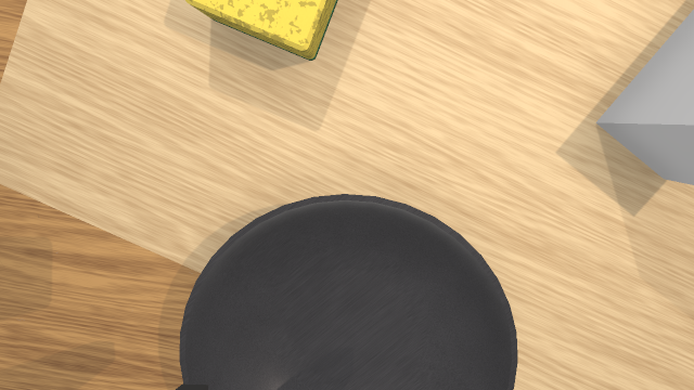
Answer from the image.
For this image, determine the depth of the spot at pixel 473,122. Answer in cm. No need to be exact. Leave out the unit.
26
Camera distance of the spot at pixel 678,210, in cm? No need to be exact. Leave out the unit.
26
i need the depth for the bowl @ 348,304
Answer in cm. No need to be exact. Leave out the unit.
27
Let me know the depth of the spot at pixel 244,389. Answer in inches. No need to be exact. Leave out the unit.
10
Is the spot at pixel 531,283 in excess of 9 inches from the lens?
Yep.
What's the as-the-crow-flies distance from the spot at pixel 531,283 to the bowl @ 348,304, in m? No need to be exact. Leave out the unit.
0.11
